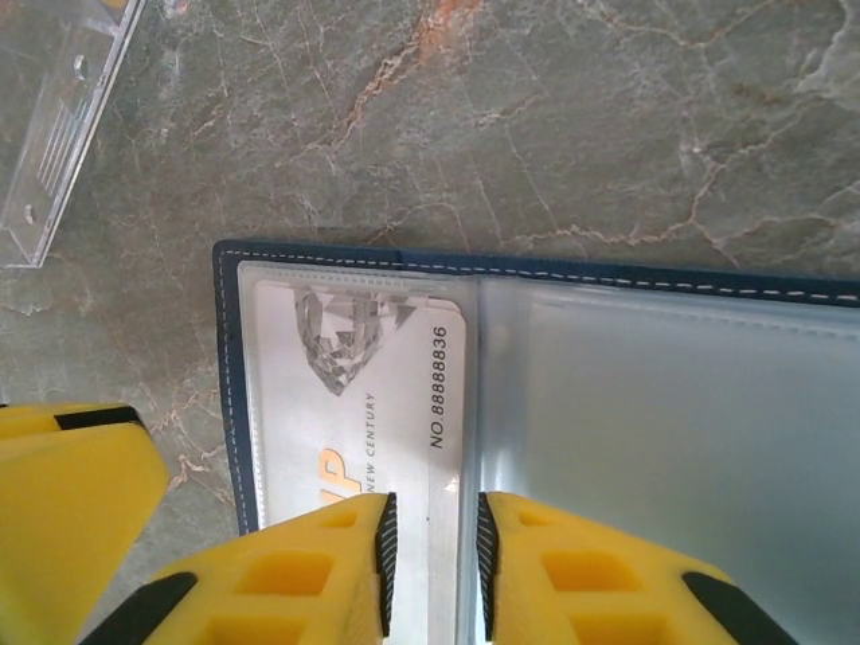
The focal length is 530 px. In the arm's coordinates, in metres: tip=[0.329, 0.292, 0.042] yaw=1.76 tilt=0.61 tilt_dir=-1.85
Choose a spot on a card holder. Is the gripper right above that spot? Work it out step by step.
Card holder: at (672, 430)
Where the gripper would land: (479, 477)
Gap right in the picture ≈ 0.034 m
Gap up in the picture ≈ 0.015 m
Picture right, in the arm's axes = (cos(yaw), sin(yaw)) = (cos(1.76), sin(1.76)) = (-0.188, 0.982)
Picture up, in the arm's axes = (-sin(yaw), cos(yaw)) = (-0.982, -0.188)
Move = gap right × picture right + gap up × picture up = 0.034 × (-0.188, 0.982) + 0.015 × (-0.982, -0.188) = (-0.021, 0.031) m
New position = tip + move = (0.329, 0.292) + (-0.021, 0.031) = (0.308, 0.323) m
Length of the move = √((-0.021)² + 0.031²) = 0.037 m
Lined up (within 0.02 m)? 0.037 ≥ 0.02, so no
